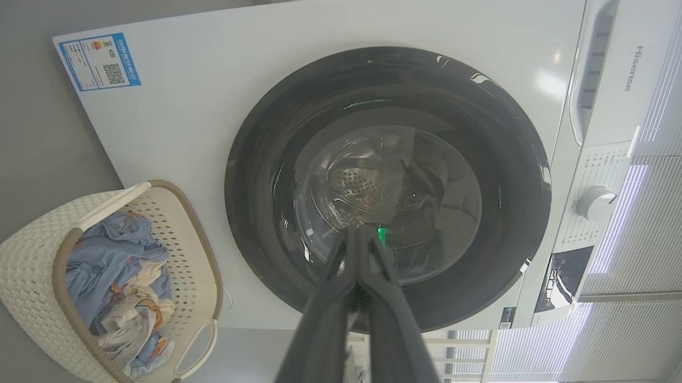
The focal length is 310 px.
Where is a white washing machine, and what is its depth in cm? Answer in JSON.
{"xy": [425, 114], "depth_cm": 39.2}
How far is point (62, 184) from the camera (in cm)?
42.0
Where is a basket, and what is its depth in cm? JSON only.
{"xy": [31, 256], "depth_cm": 31.3}
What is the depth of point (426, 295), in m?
0.51
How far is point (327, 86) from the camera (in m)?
0.36
